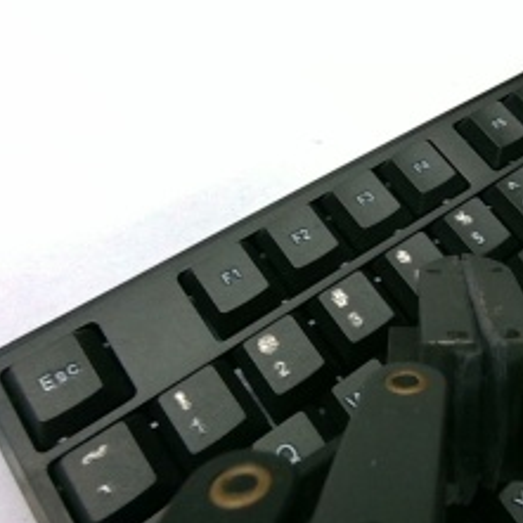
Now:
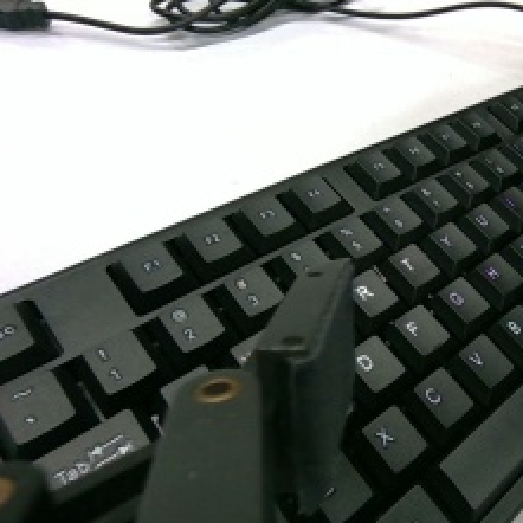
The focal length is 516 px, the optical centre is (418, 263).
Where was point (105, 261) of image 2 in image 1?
[175, 267]
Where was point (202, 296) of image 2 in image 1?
[293, 316]
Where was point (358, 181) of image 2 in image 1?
[474, 144]
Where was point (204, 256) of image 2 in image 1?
[292, 260]
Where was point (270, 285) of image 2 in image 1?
[375, 297]
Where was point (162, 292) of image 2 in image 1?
[245, 311]
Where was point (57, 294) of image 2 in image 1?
[125, 314]
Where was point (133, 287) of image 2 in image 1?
[211, 305]
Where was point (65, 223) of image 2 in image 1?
[127, 204]
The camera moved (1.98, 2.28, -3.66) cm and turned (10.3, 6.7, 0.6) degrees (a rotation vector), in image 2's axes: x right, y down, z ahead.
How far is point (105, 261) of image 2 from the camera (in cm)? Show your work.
Match in image 1: (175, 267)
Lens distortion: small
Without the rotation = (175, 267) rotated by (-10.3, -6.7, -0.6) degrees = (91, 368)
Disparity in y = 368 - 261 = 107 px
Pixels from centre = 368 - 263 = 105 px
Depth = (focal length * move down - pixels from centre * move ahead) / disparity = (516 * 2.28 - 105 * (-3.66)) / 107 = (1176.48 - (-384.3)) / 107 = 1560.78 / 107 = 14.6 cm
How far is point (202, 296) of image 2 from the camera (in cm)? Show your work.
Match in image 1: (293, 316)
Lens distortion: small
Without the rotation = (293, 316) rotated by (-10.3, -6.7, -0.6) degrees = (222, 418)
Disparity in y = 418 - 296 = 122 px
Pixels from centre = 418 - 263 = 155 px
Depth = (focal length * move down - pixels from centre * move ahead) / disparity = (516 * 2.28 - 155 * (-3.66)) / 122 = (1176.48 - (-567.3)) / 122 = 1743.78 / 122 = 14.3 cm
